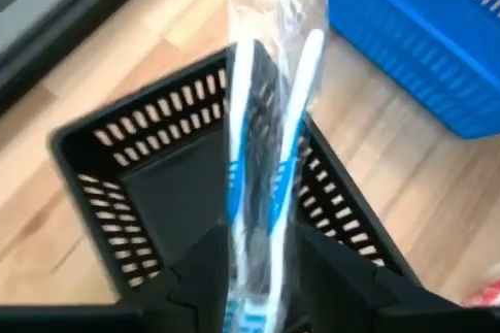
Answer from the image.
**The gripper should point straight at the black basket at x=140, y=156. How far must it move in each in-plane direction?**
6.5cm left, then 0.4cm up

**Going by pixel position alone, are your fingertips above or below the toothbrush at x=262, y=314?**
above

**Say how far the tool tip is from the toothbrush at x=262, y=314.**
5.4cm

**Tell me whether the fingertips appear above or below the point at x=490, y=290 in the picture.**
above

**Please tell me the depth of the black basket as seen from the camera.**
19.5cm

